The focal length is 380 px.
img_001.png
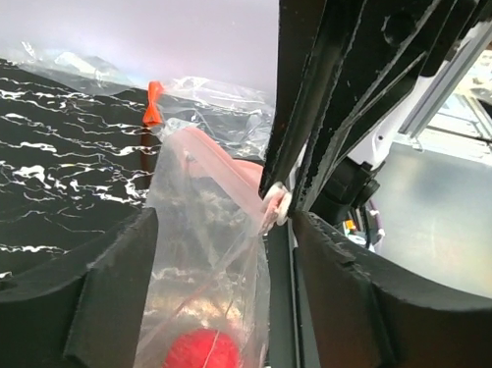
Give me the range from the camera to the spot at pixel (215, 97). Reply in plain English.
The z-distance from the camera to the spot at pixel (215, 97) is 72.4cm.

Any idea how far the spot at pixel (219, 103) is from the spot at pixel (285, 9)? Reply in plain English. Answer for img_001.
In the real scene, the spot at pixel (219, 103) and the spot at pixel (285, 9) are separated by 61.8cm, point to point.

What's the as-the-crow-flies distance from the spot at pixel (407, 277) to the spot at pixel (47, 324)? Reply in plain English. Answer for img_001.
A string stretched from the spot at pixel (407, 277) to the spot at pixel (47, 324) would measure 7.4cm.

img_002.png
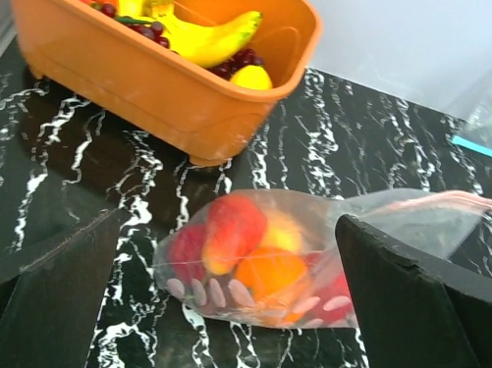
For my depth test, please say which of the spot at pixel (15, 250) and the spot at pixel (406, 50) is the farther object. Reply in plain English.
Measured from the camera, the farther of the spot at pixel (15, 250) and the spot at pixel (406, 50) is the spot at pixel (406, 50).

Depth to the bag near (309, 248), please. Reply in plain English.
The range from the camera to the bag near (309, 248) is 33.6cm.

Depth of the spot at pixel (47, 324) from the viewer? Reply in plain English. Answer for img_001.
The z-distance from the camera to the spot at pixel (47, 324) is 6.2cm.

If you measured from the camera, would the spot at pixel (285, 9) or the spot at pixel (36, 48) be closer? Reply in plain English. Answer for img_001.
Of the spot at pixel (36, 48) and the spot at pixel (285, 9), the one nearer the lens is the spot at pixel (285, 9).

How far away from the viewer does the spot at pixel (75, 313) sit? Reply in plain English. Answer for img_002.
The distance between the camera and the spot at pixel (75, 313) comes out to 10.8cm.

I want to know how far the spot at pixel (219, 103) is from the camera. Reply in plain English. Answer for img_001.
The depth of the spot at pixel (219, 103) is 72.6cm.

